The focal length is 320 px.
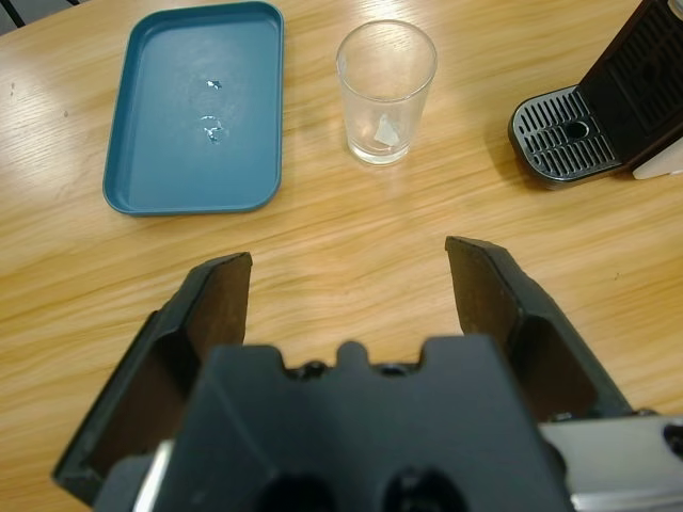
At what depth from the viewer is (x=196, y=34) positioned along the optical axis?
0.34 m

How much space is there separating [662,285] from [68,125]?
1.926 ft

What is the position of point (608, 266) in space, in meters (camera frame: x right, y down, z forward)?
(0.223, -0.009, 0.269)

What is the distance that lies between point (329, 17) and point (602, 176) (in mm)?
315

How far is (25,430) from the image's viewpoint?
0.871 feet

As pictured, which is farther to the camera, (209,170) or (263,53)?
(263,53)

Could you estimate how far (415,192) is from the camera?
0.960 feet

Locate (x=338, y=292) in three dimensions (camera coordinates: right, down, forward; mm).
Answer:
(-8, 14, 277)

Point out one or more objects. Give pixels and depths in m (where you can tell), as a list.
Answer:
- grille [560,144]: 0.267 m
- clear glass tumbler [385,91]
- teal tray [197,107]: 0.320 m

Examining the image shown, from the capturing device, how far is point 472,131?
0.30 metres

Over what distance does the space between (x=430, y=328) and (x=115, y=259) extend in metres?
0.29

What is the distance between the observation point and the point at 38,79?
34.1 centimetres

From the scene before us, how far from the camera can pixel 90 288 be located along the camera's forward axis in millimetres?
289

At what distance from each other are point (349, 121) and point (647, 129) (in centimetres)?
22.5

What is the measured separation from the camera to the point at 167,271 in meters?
0.29

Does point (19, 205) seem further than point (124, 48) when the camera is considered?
No

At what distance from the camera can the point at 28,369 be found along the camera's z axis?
27.6 cm

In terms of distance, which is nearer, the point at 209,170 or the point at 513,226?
the point at 513,226
